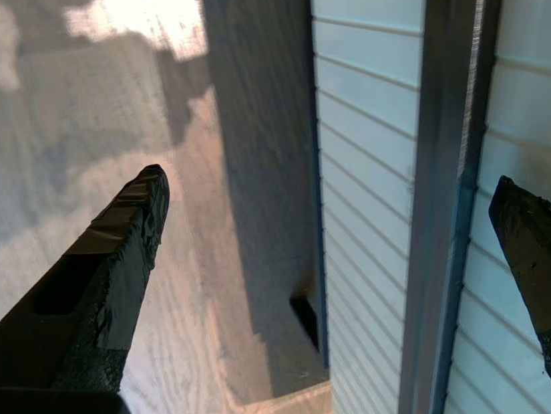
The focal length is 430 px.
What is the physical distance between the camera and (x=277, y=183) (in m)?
0.436

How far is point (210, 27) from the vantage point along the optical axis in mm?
356

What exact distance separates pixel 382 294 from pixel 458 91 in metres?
0.139

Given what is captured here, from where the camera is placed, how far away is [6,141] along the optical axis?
0.344 m

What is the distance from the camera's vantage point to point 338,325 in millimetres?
340

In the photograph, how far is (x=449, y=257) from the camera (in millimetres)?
167

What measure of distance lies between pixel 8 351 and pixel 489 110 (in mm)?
146

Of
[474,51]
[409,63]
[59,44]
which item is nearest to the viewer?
[474,51]

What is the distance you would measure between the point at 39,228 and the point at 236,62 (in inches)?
8.81

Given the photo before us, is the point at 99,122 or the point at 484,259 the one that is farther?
the point at 99,122

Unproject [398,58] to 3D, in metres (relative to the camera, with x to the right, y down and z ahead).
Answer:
(0.053, -0.064, 0.185)

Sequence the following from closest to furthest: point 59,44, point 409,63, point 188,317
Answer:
point 409,63, point 59,44, point 188,317

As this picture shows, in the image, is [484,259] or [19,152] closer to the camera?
[484,259]

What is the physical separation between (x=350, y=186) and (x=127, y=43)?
21.6 cm

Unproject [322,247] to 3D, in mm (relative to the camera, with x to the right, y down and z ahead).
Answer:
(38, 32, 346)

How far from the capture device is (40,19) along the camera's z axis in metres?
0.318

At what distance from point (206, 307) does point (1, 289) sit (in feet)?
0.631

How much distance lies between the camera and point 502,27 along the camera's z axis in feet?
0.428

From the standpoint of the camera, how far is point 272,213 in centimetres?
44.9

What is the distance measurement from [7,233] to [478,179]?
0.375 meters

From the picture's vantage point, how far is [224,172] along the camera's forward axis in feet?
1.355

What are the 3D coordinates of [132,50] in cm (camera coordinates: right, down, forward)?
(-11.3, -12.4, 34.6)

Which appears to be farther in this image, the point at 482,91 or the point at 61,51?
the point at 61,51
